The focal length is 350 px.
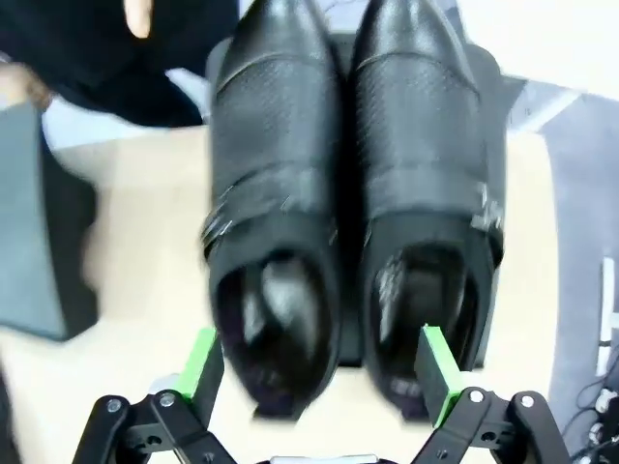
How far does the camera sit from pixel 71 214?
0.30 metres

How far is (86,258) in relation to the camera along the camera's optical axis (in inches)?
13.68

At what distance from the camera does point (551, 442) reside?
2.68 inches

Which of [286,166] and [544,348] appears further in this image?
[544,348]

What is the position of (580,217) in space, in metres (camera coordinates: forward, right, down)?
(1.028, 1.009, -0.082)

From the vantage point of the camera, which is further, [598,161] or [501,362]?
[598,161]

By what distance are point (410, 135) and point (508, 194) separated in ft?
0.66

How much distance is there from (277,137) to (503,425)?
0.16m

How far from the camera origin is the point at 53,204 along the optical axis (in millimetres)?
274

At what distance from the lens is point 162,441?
8.6 cm

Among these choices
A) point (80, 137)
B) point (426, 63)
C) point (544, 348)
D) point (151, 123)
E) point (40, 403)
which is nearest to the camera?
point (426, 63)

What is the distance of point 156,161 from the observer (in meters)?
0.35

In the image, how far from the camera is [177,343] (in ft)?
1.08

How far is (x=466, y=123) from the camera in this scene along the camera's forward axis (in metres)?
0.17

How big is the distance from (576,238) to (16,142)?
1493 millimetres

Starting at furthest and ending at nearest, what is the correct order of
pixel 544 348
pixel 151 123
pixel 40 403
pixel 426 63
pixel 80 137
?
pixel 80 137 > pixel 151 123 > pixel 40 403 > pixel 544 348 > pixel 426 63

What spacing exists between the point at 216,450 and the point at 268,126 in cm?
15.0

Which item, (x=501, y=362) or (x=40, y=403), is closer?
(x=501, y=362)

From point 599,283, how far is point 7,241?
5.266ft

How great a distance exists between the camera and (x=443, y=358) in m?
0.11

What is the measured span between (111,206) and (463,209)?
1.164ft

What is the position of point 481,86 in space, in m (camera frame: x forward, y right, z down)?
(0.207, 0.119, -0.106)

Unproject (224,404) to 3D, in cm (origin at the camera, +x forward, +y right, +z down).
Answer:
(31.9, -8.6, 16.7)
